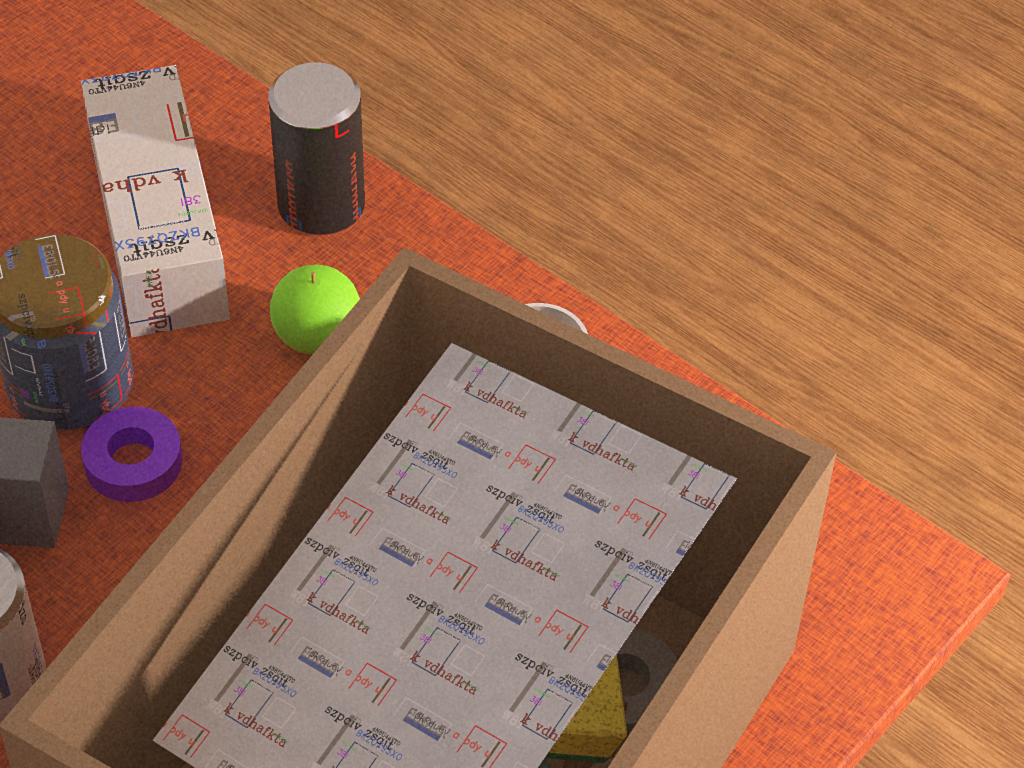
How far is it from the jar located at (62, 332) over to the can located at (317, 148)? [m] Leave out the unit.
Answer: 0.24
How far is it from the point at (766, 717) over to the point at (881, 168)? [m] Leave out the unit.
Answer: 1.45
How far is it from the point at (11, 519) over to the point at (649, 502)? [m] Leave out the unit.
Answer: 0.47
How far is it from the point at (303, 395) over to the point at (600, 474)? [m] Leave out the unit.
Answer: 0.19
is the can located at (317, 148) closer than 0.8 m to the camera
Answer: nope
